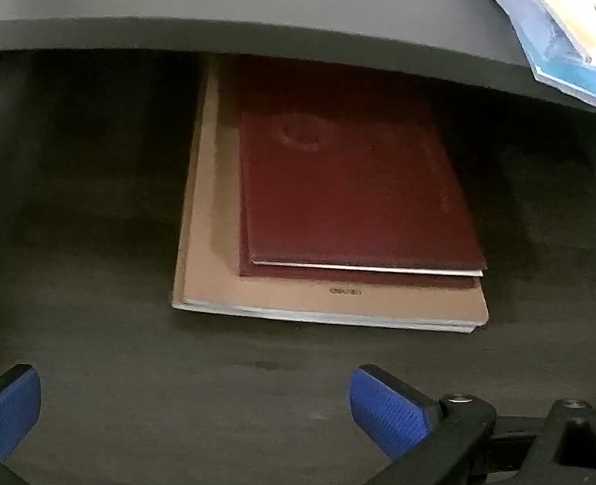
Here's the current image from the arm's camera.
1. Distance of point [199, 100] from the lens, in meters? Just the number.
0.405
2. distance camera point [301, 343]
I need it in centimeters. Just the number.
29.4
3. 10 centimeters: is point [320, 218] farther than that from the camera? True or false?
True
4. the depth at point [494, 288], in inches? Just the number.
13.5
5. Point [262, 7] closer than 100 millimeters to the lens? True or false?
False
